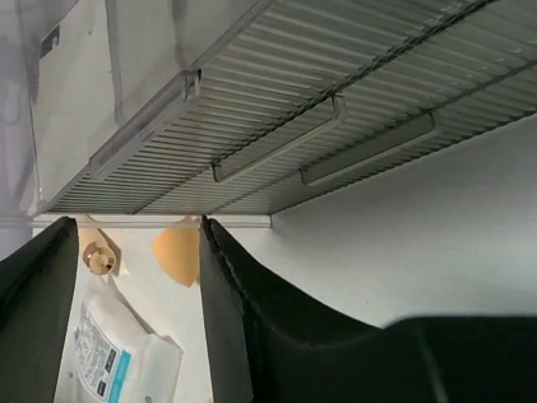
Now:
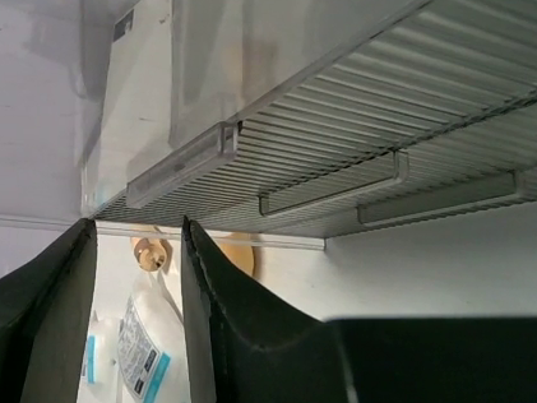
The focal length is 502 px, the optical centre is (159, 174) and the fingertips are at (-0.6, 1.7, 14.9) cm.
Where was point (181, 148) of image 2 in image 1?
[144, 107]
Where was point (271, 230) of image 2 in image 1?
[220, 209]
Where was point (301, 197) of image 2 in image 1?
[253, 155]
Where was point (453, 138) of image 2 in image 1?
[380, 76]
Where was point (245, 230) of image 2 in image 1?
[195, 211]
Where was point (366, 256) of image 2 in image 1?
[313, 229]
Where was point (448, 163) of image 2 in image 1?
[377, 107]
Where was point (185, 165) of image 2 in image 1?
[150, 121]
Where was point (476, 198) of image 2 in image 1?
[403, 140]
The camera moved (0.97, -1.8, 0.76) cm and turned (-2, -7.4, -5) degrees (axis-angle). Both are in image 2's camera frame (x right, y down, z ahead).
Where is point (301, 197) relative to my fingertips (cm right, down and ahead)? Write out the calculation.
Match in image 1: (253, 155)
Lens distortion: small
Corrected for the turn = (253, 155) rotated by (2, 7.4, 5) degrees = (324, 148)
Parallax in y = 148 − 197 = -49 px
Pixels from centre = 148 − 174 = -26 px
Depth = (focal length × move down − pixels from centre × move ahead) ÷ parallax = (502 × (-1.8) − (-26) × 0.76) ÷ (-49) = (-903.6 − (-19.76)) ÷ (-49) = -883.84 ÷ (-49) = 18.0 cm
Right of the camera = (x − centre x) × depth ÷ focal length = (301 − 159) × 18.0 ÷ 502 = 5.1 cm
Down from the camera = (y − centre y) × depth ÷ focal length = (197 − 174) × 18.0 ÷ 502 = 0.8 cm
From the fingertips = (right, down, depth) − fingertips = (5.1, 0.8, 18.0) − (-0.6, 1.7, 14.9) = (5.7, -0.9, 3.1) cm
Is that point where the fingertips would close? no
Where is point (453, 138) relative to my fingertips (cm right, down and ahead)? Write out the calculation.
Match in image 1: (380, 76)
Lens distortion: small
Corrected for the turn = (380, 76) rotated by (2, 7.4, 5) degrees = (474, 74)
Parallax in y = 74 − 138 = -64 px
Pixels from centre = 74 − 174 = -100 px
Depth = (focal length × move down − pixels from centre × move ahead) ÷ parallax = (502 × (-1.8) − (-100) × 0.76) ÷ (-64) = (-903.6 − (-76)) ÷ (-64) = -827.6 ÷ (-64) = 12.9 cm
Right of the camera = (x − centre x) × depth ÷ focal length = (453 − 159) × 12.9 ÷ 502 = 7.6 cm
Down from the camera = (y − centre y) × depth ÷ focal length = (138 − 174) × 12.9 ÷ 502 = -0.9 cm
From the fingertips = (right, down, depth) − fingertips = (7.6, -0.9, 12.9) − (-0.6, 1.7, 14.9) = (8.2, -2.6, -2.0) cm
Is that point where the fingertips would close? no
